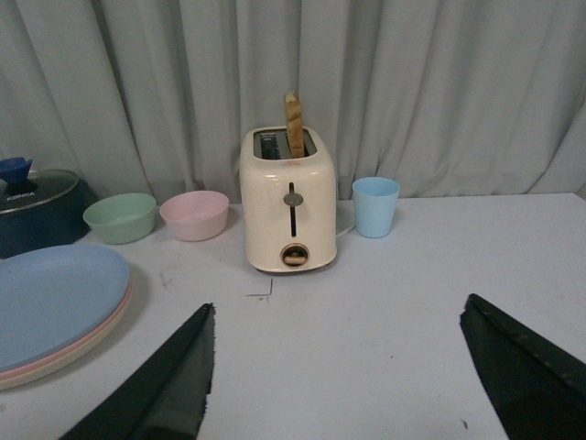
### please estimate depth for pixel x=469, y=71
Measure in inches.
23.3

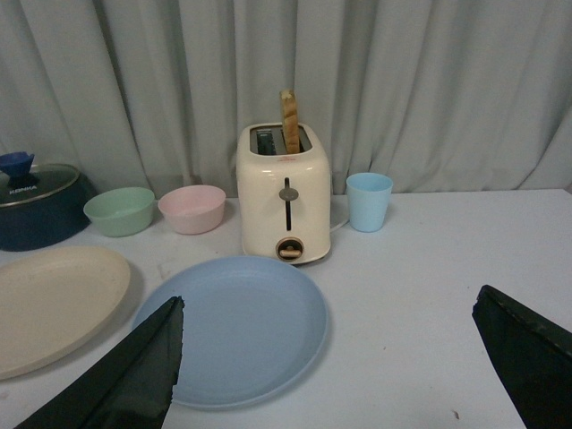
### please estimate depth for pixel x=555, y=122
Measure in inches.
25.6

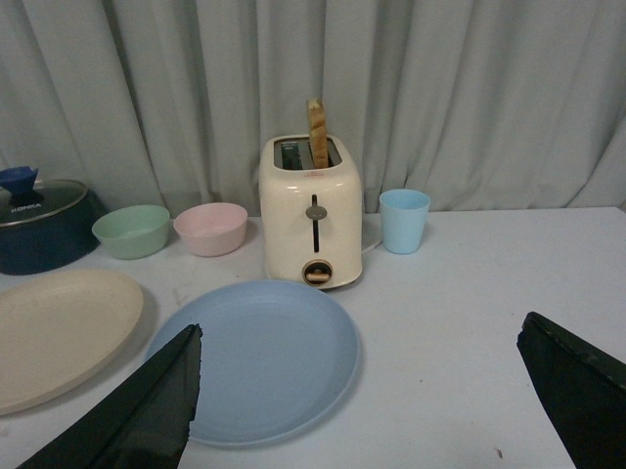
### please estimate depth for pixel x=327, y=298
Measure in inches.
18.9

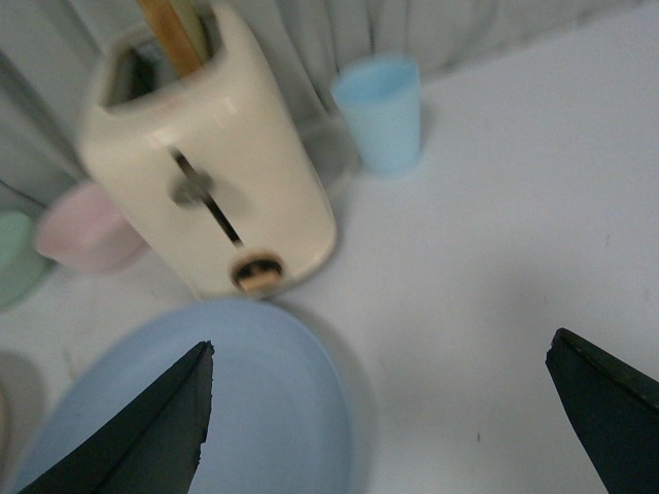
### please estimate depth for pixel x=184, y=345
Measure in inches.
13.9

